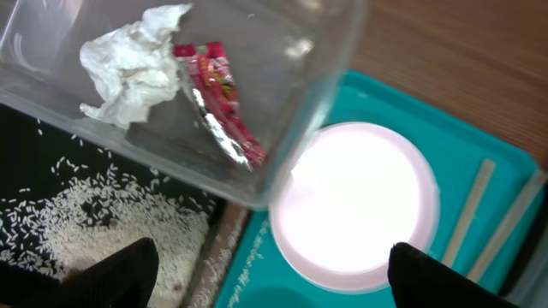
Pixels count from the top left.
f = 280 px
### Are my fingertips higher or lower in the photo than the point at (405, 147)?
lower

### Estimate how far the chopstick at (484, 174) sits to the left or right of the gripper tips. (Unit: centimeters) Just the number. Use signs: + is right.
25.2

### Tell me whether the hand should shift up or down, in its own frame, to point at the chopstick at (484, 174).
down

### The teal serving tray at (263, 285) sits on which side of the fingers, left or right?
left

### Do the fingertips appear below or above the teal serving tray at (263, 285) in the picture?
above

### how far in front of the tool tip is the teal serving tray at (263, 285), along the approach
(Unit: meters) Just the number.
0.148

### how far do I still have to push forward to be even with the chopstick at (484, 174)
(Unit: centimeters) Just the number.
21.6

